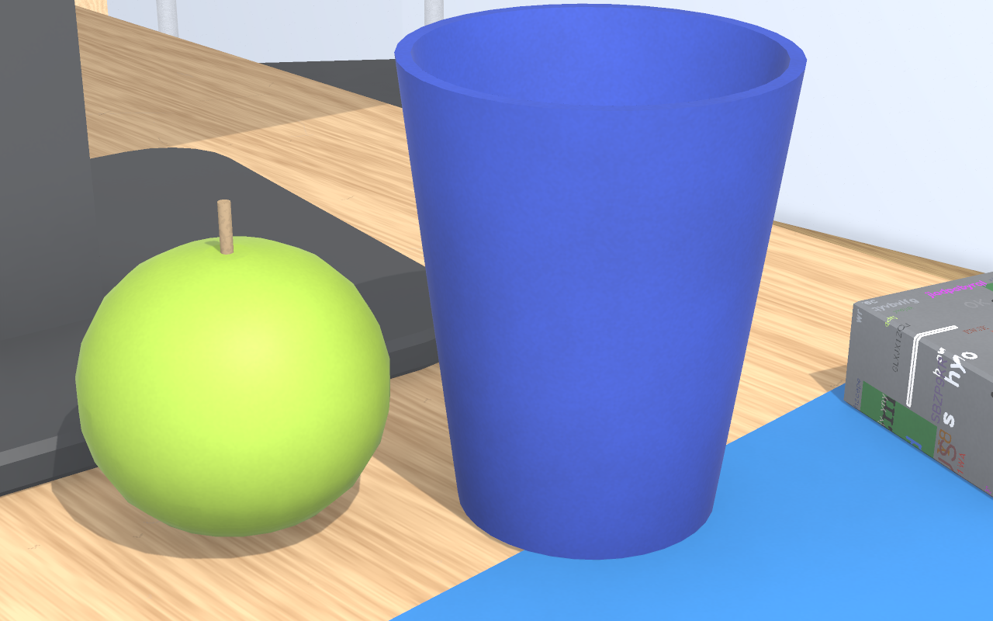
<question>How far away from the viewer does the cup at (593, 256) sit?</question>
<answer>28.6cm</answer>
<question>How far away from the viewer does pixel (842, 57) sit?</question>
<answer>294.2cm</answer>
<question>How far away from the viewer does pixel (949, 89) sit?</question>
<answer>283.8cm</answer>
